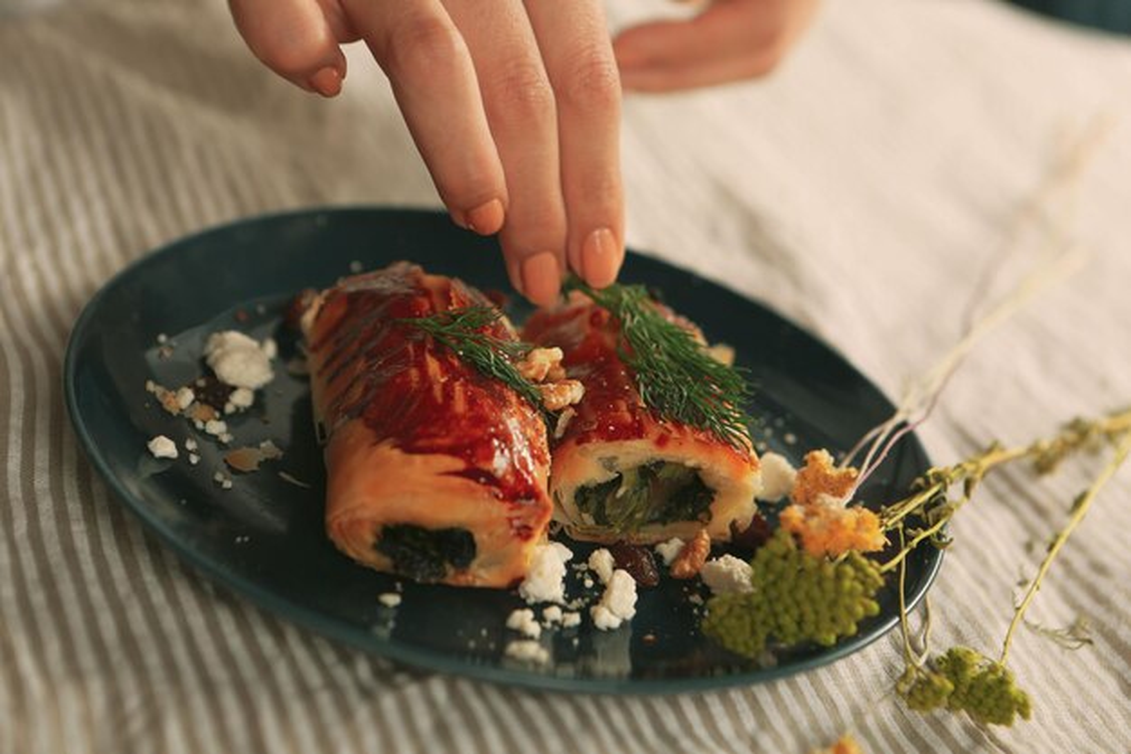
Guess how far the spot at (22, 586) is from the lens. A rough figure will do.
476 mm.
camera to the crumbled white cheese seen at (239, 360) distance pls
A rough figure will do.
549 mm.
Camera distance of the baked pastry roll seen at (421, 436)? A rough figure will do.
494 mm.
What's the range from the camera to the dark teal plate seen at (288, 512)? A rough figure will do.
499 mm.
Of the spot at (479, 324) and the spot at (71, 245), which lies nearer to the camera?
The spot at (479, 324).
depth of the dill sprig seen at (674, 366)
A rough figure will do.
546 mm.
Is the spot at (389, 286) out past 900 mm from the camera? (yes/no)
No.
